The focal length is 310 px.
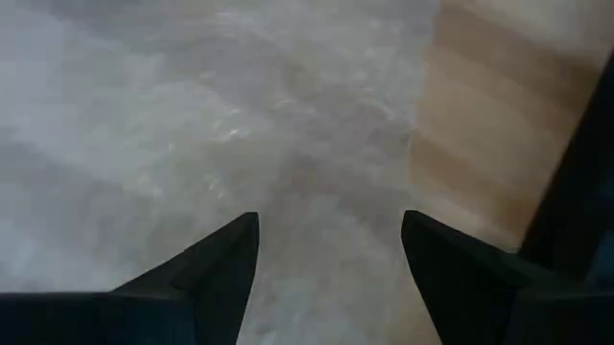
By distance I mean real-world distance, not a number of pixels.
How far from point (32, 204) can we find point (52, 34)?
0.189 ft

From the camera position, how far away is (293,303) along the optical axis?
115 mm

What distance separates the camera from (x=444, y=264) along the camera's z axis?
0.264 feet

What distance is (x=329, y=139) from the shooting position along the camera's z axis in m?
0.113

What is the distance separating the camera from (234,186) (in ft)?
0.363

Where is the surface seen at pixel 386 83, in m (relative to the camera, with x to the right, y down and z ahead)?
(0.028, -0.033, 0.114)

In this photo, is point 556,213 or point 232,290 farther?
point 556,213

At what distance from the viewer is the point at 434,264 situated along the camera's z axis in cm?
8.5

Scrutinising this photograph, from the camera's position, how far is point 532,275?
0.064m

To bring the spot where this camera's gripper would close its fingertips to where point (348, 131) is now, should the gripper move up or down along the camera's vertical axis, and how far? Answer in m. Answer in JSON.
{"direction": "up", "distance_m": 0.034}

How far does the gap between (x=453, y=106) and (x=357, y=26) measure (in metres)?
0.047

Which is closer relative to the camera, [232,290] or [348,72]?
[232,290]

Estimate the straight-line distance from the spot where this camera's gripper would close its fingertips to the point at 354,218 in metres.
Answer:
0.009

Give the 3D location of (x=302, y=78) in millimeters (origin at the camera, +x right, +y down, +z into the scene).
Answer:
(-2, -34, 111)

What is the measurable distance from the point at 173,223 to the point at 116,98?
0.047 m

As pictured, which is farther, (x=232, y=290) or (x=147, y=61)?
(x=147, y=61)

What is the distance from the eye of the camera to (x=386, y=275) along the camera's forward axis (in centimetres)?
11.7

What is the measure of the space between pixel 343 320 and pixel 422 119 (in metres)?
0.081

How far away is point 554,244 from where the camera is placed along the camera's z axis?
11.8 centimetres

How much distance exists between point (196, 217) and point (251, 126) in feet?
0.124

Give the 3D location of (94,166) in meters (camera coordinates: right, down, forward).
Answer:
(-0.073, -0.003, 0.106)

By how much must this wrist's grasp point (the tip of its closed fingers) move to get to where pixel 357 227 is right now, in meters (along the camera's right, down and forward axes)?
(0.008, 0.001, 0.006)

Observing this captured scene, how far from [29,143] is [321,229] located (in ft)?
0.341

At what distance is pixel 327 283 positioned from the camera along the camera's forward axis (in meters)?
0.115

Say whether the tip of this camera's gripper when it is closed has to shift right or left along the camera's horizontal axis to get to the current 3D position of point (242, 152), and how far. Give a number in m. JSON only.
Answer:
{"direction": "left", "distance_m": 0.034}
